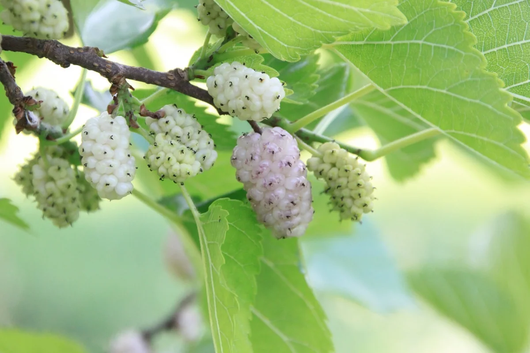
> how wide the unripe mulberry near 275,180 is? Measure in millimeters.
~13 mm
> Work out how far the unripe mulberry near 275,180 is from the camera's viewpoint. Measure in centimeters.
~15.4 cm
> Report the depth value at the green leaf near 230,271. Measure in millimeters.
~152 mm
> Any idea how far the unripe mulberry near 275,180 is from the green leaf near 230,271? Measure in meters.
~0.019 m
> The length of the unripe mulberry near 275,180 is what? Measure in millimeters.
~22 mm
